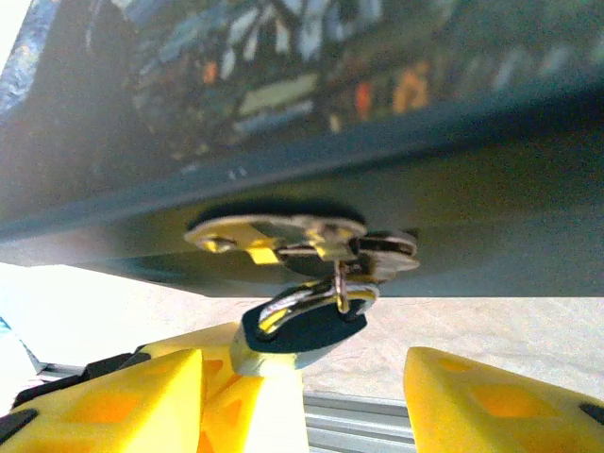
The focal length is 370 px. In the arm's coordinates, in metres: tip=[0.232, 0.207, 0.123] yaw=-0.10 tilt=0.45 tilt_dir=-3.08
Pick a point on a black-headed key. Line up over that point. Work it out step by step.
Black-headed key: at (302, 326)
Spot straight below the gripper: (402, 191)
Gap right in the image ≈ 0.000 m
Gap up in the image ≈ 0.013 m (measured in the arm's xy plane; from this camera angle, the point appears below the landing spot)
Image right, in the arm's axes = (cos(yaw), sin(yaw)) = (cos(-0.10), sin(-0.10)) = (0.995, -0.100)
Image up, in the arm's axes = (-sin(yaw), cos(yaw)) = (0.100, 0.995)
Move = gap right × image right + gap up × image up = 0.000 × (0.995, -0.100) + 0.013 × (0.100, 0.995) = (0.001, 0.013) m
Goal = tip + move = (0.232, 0.207) + (0.001, 0.013) = (0.233, 0.220) m
Distance to move = √(0.001² + 0.013²) = 0.013 m
Lined up before the move (within 0.02 m)? 0.013 < 0.02, so yes
